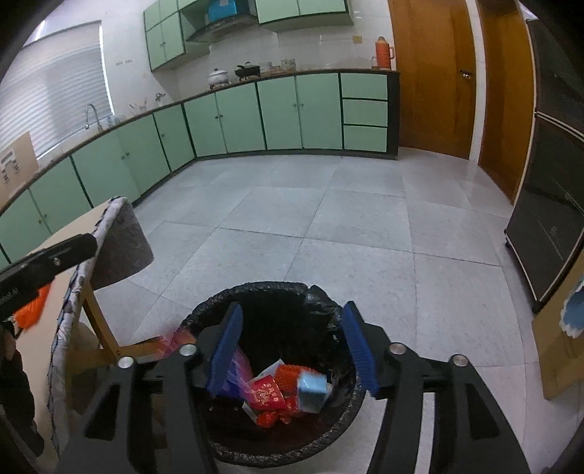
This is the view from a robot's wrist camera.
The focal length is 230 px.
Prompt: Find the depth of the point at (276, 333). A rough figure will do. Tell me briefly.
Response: It's roughly 473 mm from the lens.

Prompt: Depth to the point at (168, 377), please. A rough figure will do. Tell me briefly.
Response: Looks like 57 mm.

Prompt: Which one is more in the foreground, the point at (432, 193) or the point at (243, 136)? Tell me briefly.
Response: The nearer one is the point at (432, 193).

